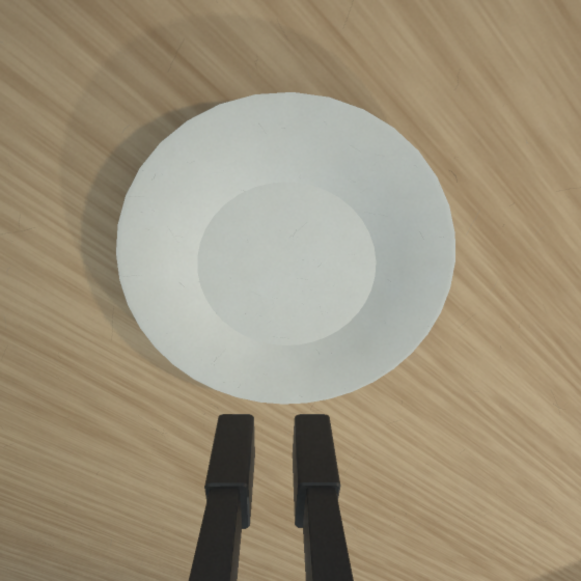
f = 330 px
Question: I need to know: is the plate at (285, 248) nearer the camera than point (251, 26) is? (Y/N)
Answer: N.

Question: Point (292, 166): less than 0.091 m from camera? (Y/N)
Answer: N.

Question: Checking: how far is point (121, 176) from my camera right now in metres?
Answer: Around 0.203 m.

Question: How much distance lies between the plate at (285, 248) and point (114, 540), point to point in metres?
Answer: Around 0.420 m.

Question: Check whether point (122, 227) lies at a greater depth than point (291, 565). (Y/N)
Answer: N.

